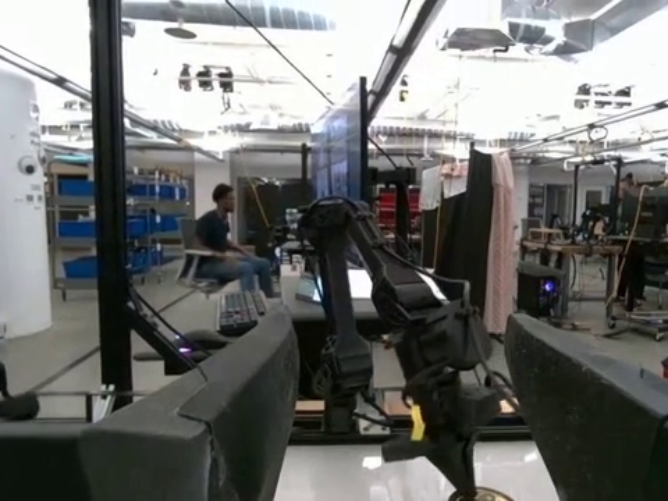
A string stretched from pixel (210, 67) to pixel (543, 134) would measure 3.32 m.
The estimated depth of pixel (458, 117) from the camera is 4.42 m.
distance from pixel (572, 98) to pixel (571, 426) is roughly 5.04 m
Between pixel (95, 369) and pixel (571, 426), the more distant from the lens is pixel (95, 369).
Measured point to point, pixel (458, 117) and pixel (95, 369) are 3.77 m apart.
